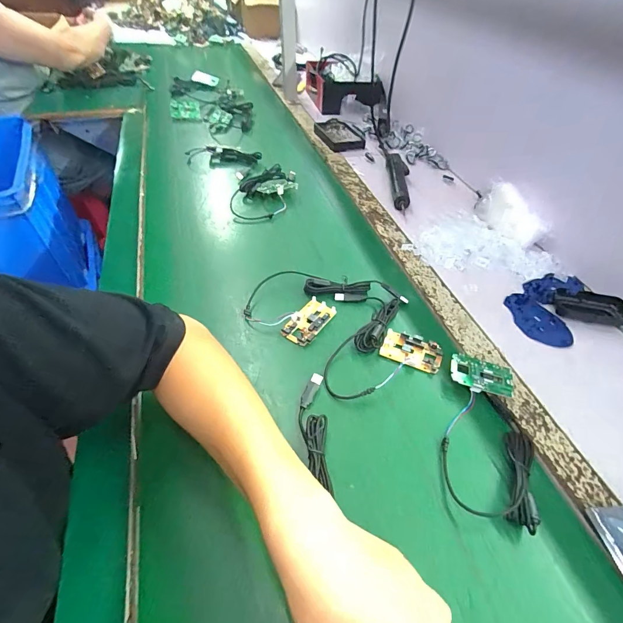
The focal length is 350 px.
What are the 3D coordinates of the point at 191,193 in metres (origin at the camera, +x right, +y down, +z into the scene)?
(-0.294, -0.298, 0.910)

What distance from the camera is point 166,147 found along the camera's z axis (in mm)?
1001

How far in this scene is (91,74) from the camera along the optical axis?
4.319ft

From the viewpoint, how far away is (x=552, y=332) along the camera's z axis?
0.497 metres

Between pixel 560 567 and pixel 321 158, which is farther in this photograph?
pixel 321 158

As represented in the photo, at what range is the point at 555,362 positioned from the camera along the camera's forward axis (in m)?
0.467

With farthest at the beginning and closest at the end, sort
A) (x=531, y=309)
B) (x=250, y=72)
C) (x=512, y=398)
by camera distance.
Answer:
1. (x=250, y=72)
2. (x=531, y=309)
3. (x=512, y=398)

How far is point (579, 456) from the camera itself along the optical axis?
0.363 meters

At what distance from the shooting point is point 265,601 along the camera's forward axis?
30.1cm

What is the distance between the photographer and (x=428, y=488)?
1.138 feet

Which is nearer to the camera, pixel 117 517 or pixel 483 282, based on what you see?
pixel 117 517

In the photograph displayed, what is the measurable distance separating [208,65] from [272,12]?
46.6cm

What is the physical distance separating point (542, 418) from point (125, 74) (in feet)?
5.713

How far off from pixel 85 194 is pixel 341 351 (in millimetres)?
1454

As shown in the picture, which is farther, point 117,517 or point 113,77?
point 113,77

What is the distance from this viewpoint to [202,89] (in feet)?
4.232

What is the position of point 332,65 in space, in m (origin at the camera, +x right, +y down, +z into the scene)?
(0.080, -0.830, 1.176)

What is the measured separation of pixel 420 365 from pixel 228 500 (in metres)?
0.272

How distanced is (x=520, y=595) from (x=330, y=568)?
0.200 meters

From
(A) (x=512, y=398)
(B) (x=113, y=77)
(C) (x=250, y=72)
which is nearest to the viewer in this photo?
(A) (x=512, y=398)

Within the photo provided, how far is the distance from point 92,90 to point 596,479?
5.556 ft

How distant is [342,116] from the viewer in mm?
1137

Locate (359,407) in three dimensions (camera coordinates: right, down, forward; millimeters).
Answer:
(60, 116, 410)
